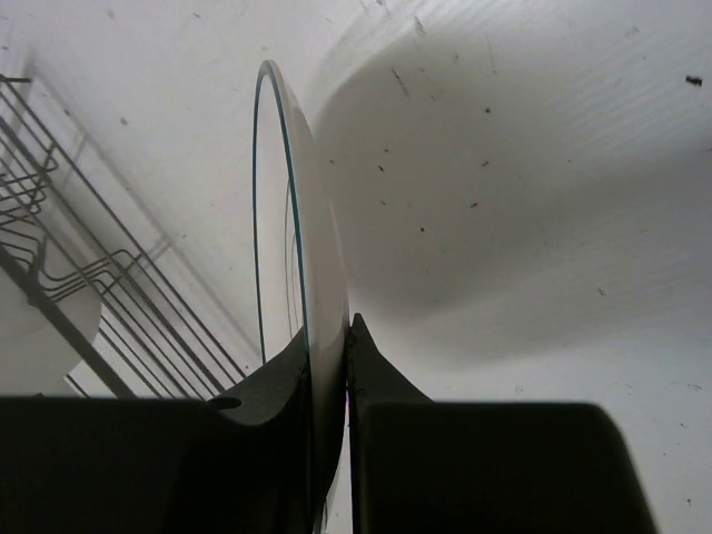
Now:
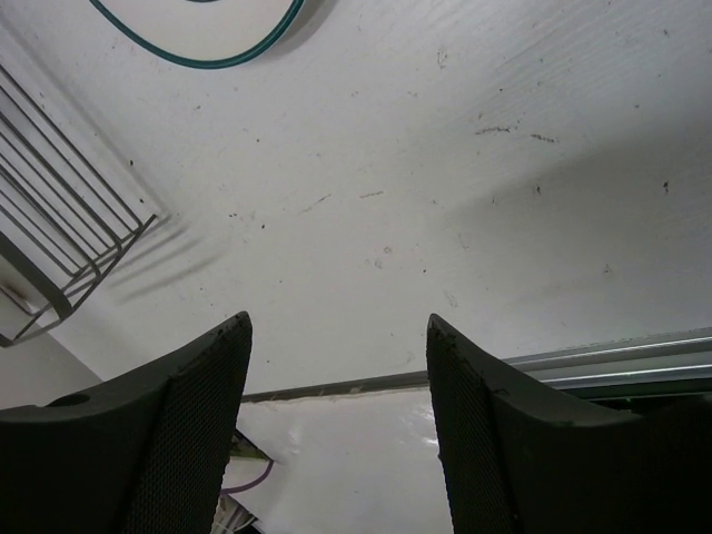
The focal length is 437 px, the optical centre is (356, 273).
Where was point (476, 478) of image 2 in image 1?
on the gripper
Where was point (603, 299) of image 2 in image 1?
out of view
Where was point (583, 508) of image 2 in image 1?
on the gripper
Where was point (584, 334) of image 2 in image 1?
out of view
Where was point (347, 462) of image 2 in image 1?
out of view
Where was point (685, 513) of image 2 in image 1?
on the gripper
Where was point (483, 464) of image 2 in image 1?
on the gripper
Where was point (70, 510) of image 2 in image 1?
on the gripper
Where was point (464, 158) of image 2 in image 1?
hidden
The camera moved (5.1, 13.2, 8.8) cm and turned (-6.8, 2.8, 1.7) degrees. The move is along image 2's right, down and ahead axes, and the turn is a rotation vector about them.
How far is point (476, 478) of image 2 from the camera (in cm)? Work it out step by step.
Same point in image 1: it moves with the camera, so can't triangulate
Estimated depth: about 8.7 cm
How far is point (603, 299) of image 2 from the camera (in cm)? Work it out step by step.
Same point in image 1: out of view, so can't triangulate
Estimated depth: about 23.1 cm
